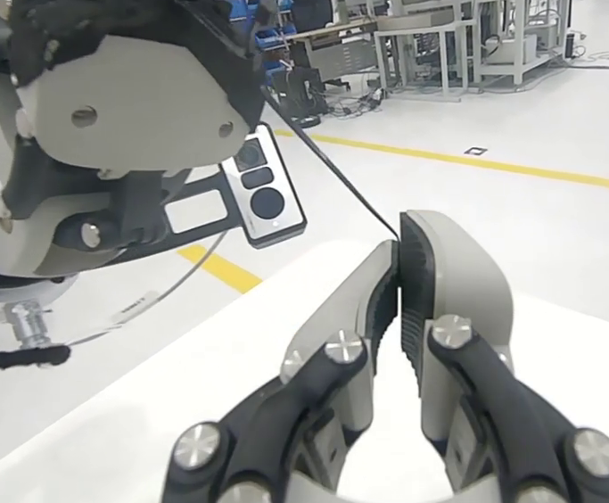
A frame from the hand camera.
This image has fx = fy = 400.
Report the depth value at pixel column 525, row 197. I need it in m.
around 1.808 meters

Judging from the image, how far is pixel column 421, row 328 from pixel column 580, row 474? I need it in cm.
around 5.0 centimeters

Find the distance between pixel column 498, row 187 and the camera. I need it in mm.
around 1957 millimeters

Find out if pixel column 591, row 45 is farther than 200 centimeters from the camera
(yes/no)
yes

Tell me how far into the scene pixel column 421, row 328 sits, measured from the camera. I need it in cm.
around 10.2 centimeters

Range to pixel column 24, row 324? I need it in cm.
around 21.7 centimeters

